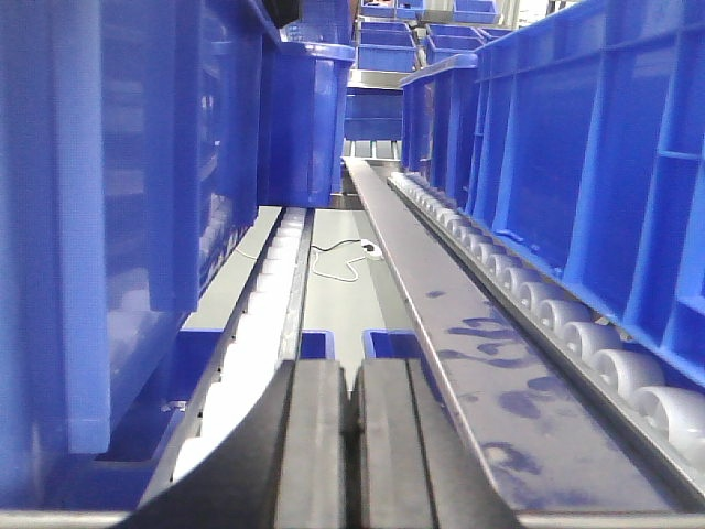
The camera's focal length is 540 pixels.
(1) Compute the norm of the vector from the roller track at (572, 330) to the flat steel divider at (475, 364). Reply in plain English.
Solution: Between the roller track at (572, 330) and the flat steel divider at (475, 364), the distance is 6.3 centimeters.
(2) Estimate the distance between the camera and the spot at (97, 386). Reply in plain English.
Solution: The spot at (97, 386) has a depth from the camera of 16.5 centimeters.
(3) At what distance from the camera does the spot at (649, 510) appear? Reply in plain English.
Solution: The spot at (649, 510) lies at roughly 17.7 centimeters from the camera.
(4) What's the distance to the roller track at (572, 330) from the camera position? Reply in plain English.
Solution: The roller track at (572, 330) appears at a camera distance of 27.8 centimeters.
(5) Which is closer: the flat steel divider at (475, 364), the spot at (660, 354)? Reply in plain English.
Solution: Of the flat steel divider at (475, 364) and the spot at (660, 354), the shallower in depth is the spot at (660, 354).
